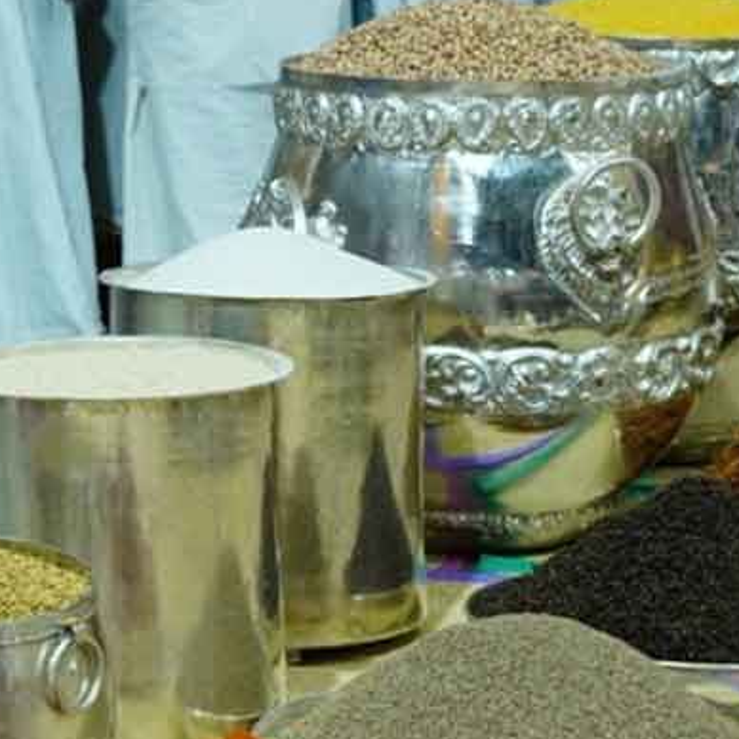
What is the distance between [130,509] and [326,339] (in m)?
0.34

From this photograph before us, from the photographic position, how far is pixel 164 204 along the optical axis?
4456mm

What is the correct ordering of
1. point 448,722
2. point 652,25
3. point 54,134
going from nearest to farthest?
point 448,722 < point 652,25 < point 54,134

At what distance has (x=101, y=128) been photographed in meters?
4.88

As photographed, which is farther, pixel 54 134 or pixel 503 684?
pixel 54 134

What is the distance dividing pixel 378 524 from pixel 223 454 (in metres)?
0.34

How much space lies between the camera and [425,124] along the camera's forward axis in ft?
8.12

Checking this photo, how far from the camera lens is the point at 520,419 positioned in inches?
98.9

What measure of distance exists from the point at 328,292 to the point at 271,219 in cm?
33

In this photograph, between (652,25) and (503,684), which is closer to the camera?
(503,684)

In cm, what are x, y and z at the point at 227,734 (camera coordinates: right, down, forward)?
(-9, 24, 201)

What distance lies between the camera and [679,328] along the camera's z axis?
2.60 m

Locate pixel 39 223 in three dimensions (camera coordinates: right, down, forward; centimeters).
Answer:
(-48, -21, 436)

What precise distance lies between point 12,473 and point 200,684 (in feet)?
0.62

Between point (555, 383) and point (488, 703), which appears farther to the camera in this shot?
point (555, 383)

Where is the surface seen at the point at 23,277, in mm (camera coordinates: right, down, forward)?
(-504, -135, 4372)

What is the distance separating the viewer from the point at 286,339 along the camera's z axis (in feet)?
7.32

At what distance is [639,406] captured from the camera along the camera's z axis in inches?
101

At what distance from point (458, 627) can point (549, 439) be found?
552mm

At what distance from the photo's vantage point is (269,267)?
2266mm

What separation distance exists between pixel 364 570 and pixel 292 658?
0.09m

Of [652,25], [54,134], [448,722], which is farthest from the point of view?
[54,134]

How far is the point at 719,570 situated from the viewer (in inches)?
87.5
